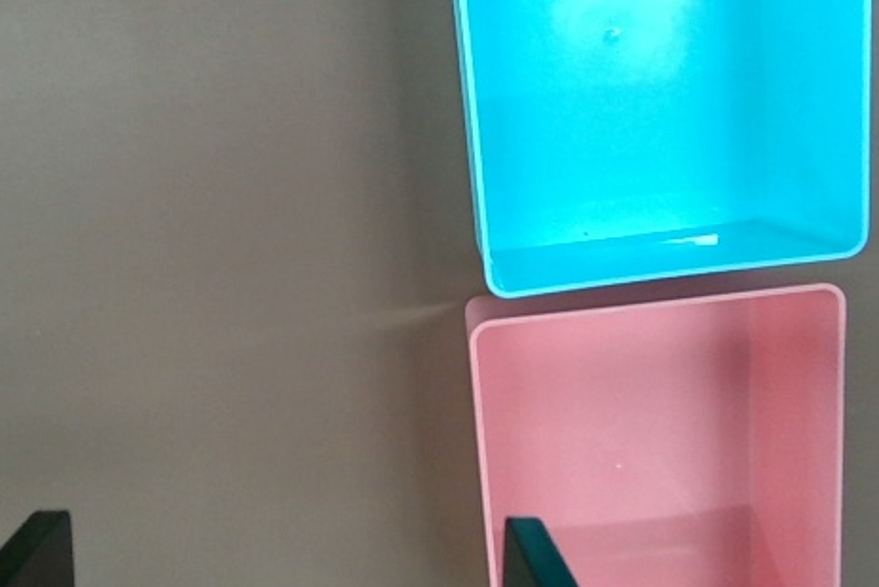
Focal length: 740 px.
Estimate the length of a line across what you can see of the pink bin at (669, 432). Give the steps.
True span ≈ 25.3 cm
Edges: (482, 494), (840, 468)
Span in the image = √((840 − 482)² + (494 − 468)²) = 359 px
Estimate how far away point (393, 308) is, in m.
0.574
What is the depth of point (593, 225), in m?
0.558
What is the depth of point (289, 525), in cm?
61.3
